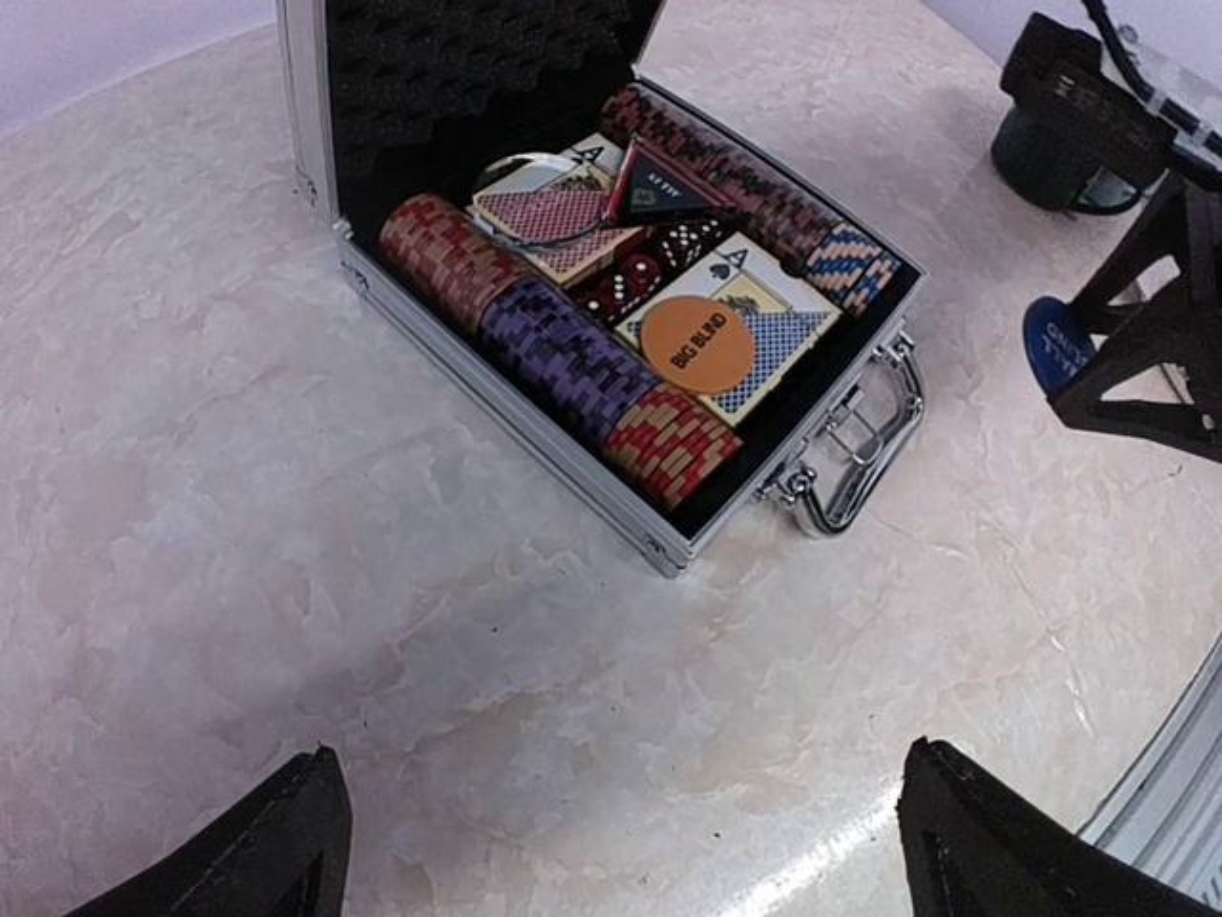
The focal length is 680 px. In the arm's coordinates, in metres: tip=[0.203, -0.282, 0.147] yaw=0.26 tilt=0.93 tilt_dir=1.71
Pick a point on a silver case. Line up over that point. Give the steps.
Silver case: at (783, 478)
Where the gripper would land: (558, 784)
Error right in the picture ≈ 0.083 m
Error up in the picture ≈ 0.110 m
Picture right, in the arm's axes = (cos(yaw), sin(yaw)) = (cos(0.26), sin(0.26)) = (0.966, 0.257)
Picture up, in the arm's axes = (-sin(yaw), cos(yaw)) = (-0.257, 0.966)
Move = error right * picture right + error up * picture up = 0.083 * (0.966, 0.257) + 0.110 * (-0.257, 0.966) = (0.052, 0.128) m
Target = tip + move = (0.203, -0.282) + (0.052, 0.128) = (0.255, -0.154) m
Length of the move = sqrt(0.052^2 + 0.128^2) = 0.138 m
Lined up before moving (within 0.02 m)? 0.138 >= 0.02, so no
